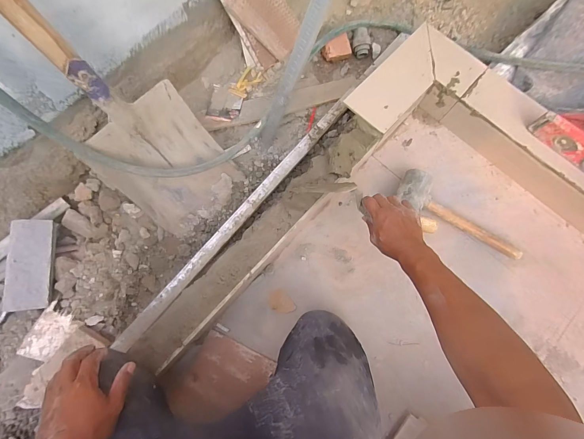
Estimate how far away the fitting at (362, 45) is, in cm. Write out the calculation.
Edge pixels: (361, 27), (361, 58)
Actual span ≈ 9.4 cm
Apparent span = 58 - 27 = 31 px
Focal length ≈ 300 px
Distance from the camera = focal length * actual span / apparent span = 300 * 9.4 / 31 = 91.0 cm
